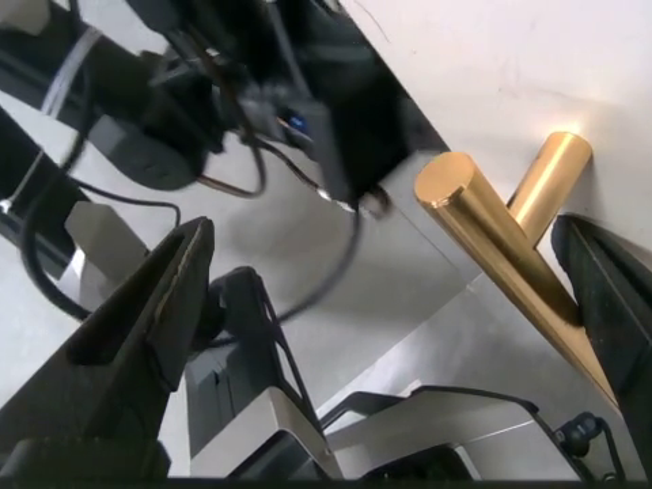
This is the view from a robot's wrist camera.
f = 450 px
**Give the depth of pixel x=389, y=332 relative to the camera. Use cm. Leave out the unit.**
95.2

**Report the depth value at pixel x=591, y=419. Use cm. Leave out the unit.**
62.6

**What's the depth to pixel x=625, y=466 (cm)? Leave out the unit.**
59.9

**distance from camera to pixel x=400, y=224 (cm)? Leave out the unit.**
75.7

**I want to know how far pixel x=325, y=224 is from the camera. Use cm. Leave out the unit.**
74.8

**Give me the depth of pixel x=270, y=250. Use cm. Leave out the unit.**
76.4

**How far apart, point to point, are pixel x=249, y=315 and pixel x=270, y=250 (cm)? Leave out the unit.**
15.2

